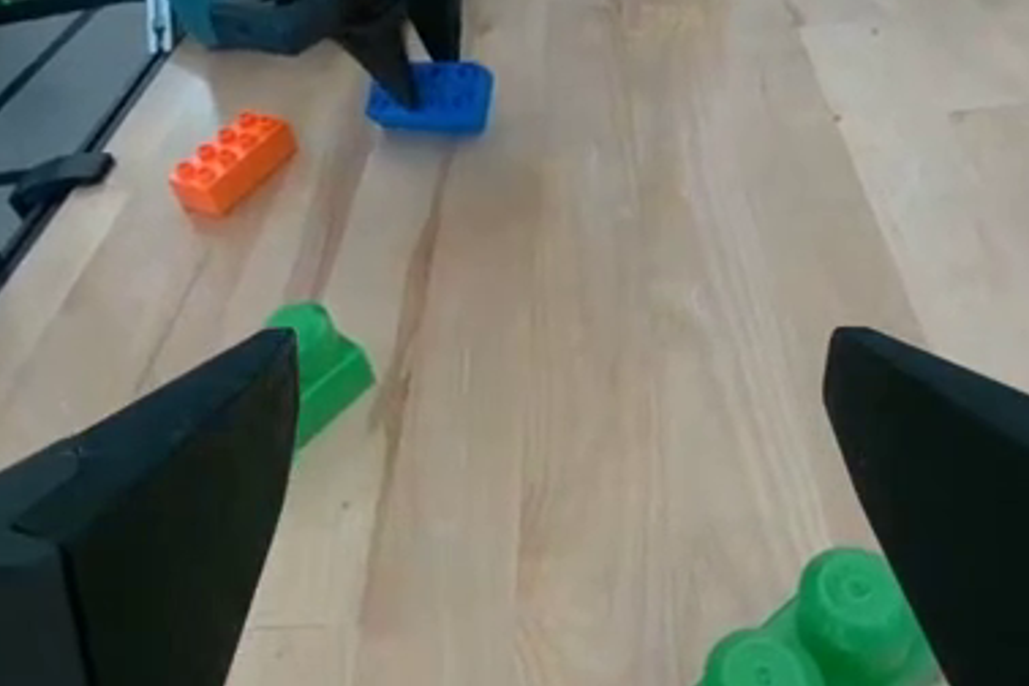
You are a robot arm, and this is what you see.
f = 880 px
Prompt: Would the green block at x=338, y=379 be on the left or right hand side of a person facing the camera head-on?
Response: right

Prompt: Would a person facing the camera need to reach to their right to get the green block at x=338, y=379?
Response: yes

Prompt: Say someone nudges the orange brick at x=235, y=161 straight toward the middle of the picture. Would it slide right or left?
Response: right

